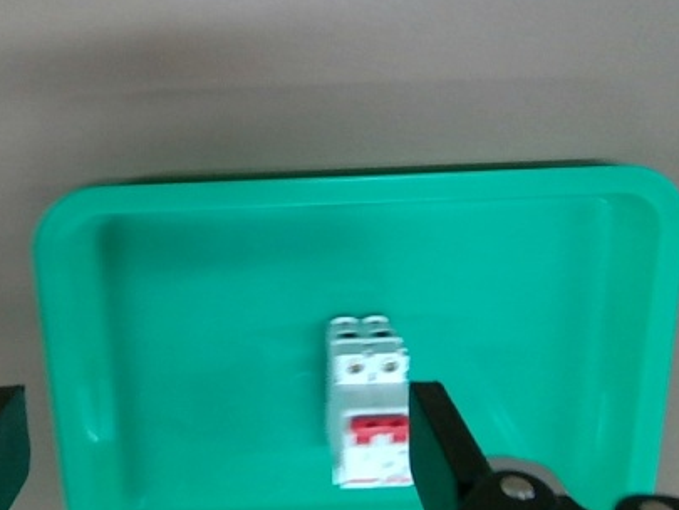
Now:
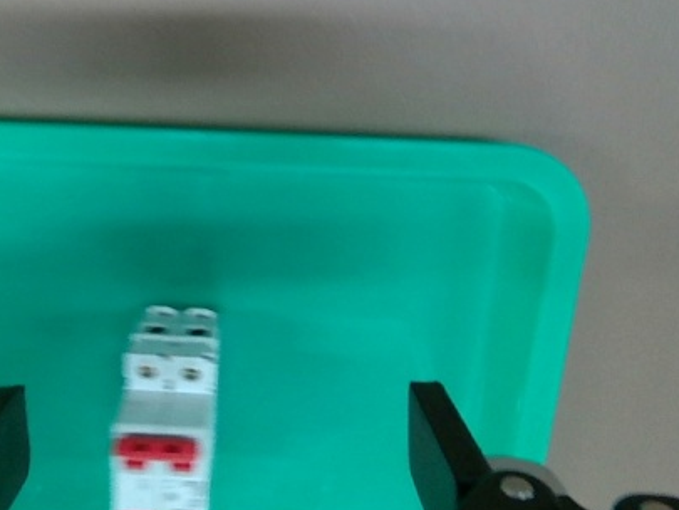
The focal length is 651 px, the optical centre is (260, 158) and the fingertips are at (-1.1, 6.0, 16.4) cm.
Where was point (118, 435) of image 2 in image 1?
[347, 418]
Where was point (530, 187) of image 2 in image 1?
[636, 195]
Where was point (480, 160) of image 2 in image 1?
[591, 179]
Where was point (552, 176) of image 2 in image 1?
[654, 185]
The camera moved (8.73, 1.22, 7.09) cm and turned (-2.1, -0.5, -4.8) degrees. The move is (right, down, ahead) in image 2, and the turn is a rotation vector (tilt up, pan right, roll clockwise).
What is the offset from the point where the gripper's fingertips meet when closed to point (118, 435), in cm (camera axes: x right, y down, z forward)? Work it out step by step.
Match in image 1: (347, 418)
Lens distortion: small
Without the rotation = (347, 418) rotated by (2.1, 0.5, 4.8) degrees = (331, 397)
Disparity in x = 331 - 118 = 213 px
Pixels from centre = 331 - 260 = 71 px
Depth = (focal length · move right - pixels from centre · move ahead) / disparity = (651 · 8.73 - 71 · 7.09) / 213 = (5683.23 - 503.39) / 213 = 5179.84 / 213 = 24.3 cm
Right of the camera = (x - centre x) · depth / focal length = (118 - 260) · 24.3 / 651 = -5.3 cm
Down from the camera = (y - centre y) · depth / focal length = (435 - 158) · 24.3 / 651 = 10.3 cm
From the fingertips = (right, down, depth) - fingertips = (-5.3, 10.3, 24.3) - (-1.1, 6.0, 16.4) = (-4.2, 4.3, 7.9) cm
Would the fingertips close on that exact spot? no
